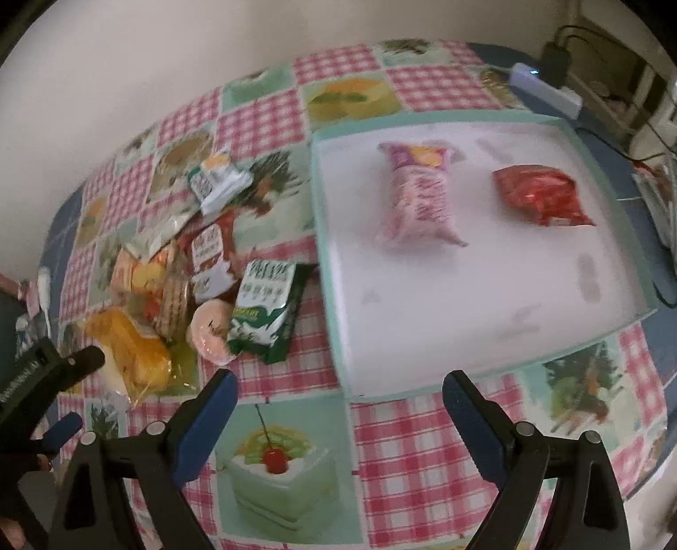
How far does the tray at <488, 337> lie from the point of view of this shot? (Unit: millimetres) 168
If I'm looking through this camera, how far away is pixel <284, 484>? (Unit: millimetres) 148
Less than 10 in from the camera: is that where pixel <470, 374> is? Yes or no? yes
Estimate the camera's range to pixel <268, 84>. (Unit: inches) 12.8
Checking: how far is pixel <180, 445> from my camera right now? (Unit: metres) 0.057
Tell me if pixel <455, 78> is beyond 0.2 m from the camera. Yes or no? yes
